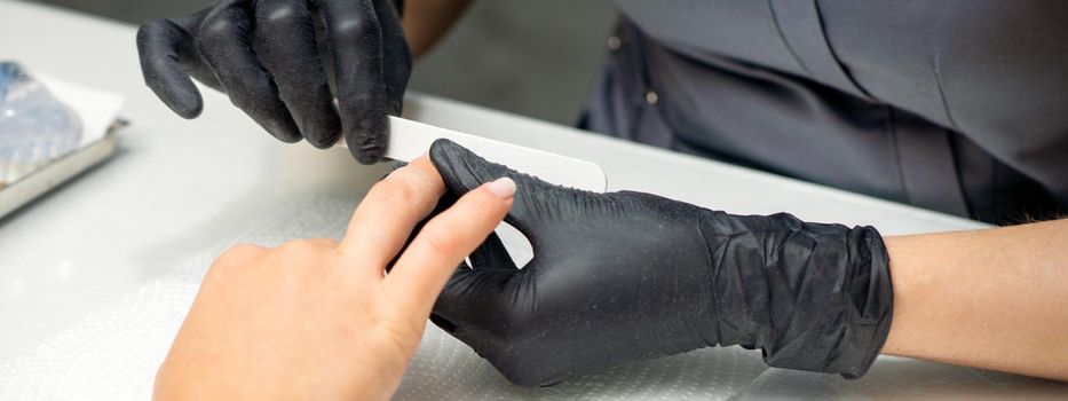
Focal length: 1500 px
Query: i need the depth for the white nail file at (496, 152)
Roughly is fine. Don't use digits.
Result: Sixty-eight centimetres
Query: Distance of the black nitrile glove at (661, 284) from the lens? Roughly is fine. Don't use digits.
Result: Sixty-three centimetres
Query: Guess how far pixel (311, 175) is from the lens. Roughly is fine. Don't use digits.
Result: Eighty-one centimetres
